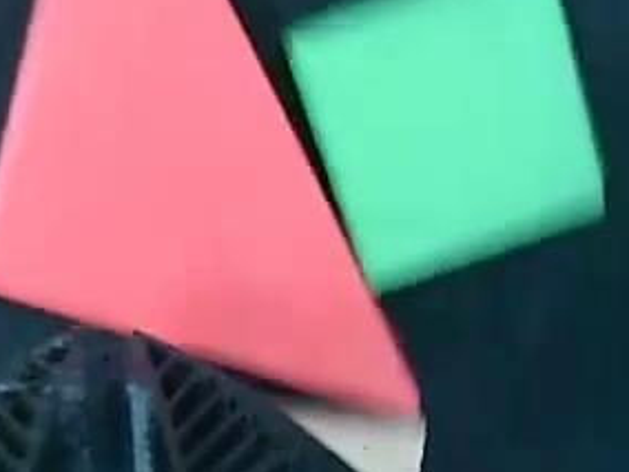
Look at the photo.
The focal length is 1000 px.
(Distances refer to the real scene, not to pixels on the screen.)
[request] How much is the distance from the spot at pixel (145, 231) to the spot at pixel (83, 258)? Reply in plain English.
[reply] Approximately 0.009 metres.
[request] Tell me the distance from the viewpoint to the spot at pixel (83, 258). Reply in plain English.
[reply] I'd estimate 0.137 metres.
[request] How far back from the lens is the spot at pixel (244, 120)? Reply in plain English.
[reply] Maybe 0.136 metres.
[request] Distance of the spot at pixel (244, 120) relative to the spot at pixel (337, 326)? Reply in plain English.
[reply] The distance is about 0.032 metres.
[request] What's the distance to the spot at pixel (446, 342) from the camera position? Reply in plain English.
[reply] The camera is 0.155 metres from the spot at pixel (446, 342).
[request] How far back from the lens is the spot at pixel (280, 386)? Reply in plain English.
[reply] Close to 0.148 metres.
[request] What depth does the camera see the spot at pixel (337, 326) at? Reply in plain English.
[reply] Roughly 0.145 metres from the viewpoint.
